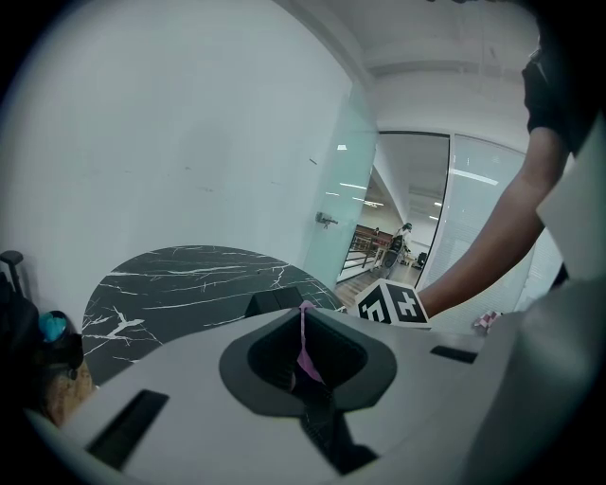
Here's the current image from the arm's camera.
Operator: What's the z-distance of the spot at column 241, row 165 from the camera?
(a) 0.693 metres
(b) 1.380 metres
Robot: (a) 0.693 metres
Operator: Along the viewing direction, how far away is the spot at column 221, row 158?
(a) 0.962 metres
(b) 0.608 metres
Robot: (b) 0.608 metres
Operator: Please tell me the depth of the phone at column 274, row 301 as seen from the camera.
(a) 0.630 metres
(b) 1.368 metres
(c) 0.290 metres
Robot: (c) 0.290 metres
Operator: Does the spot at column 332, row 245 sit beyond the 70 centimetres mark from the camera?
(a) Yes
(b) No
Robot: (a) Yes
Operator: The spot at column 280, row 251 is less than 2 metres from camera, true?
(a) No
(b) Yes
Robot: (b) Yes
